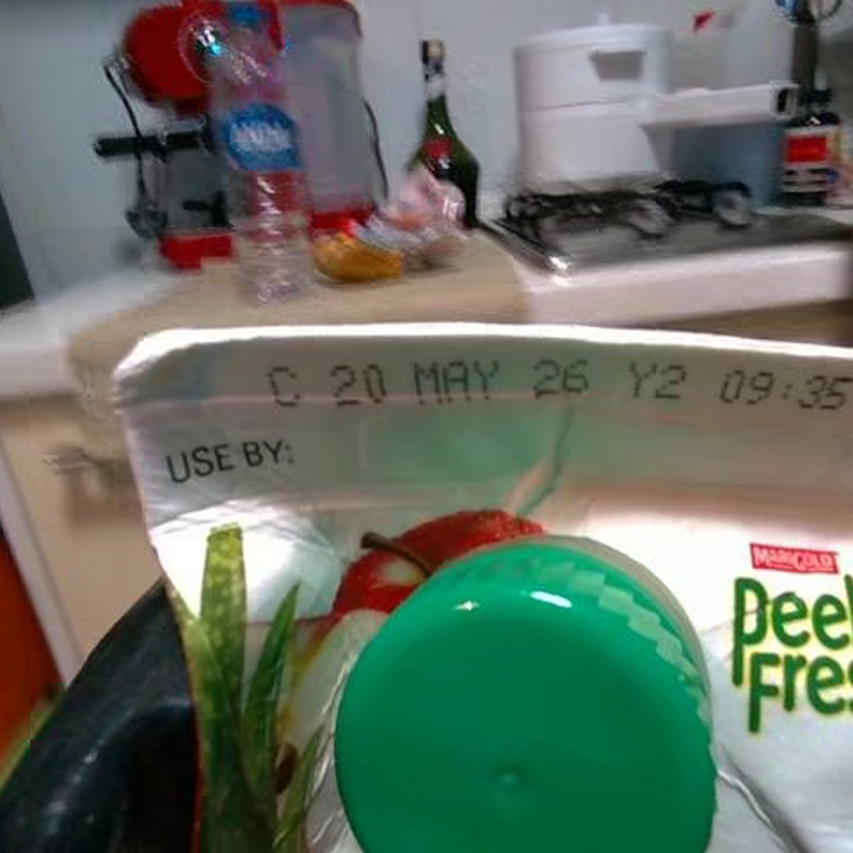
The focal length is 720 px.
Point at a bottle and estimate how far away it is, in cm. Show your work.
Location: (265, 182)
Edges: (223, 157), (299, 145)
Apparent span = sqrt((299 - 223)^2 + (157 - 145)^2) = 77 px
True span ≈ 5.5 cm
Depth = focal length * true span / apparent span = 720 * 5.5 / 77 = 51.4 cm
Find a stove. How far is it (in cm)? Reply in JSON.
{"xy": [605, 214], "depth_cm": 80.6}
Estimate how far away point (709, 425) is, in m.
0.07
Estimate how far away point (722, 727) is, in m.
0.07
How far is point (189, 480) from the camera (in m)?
0.07
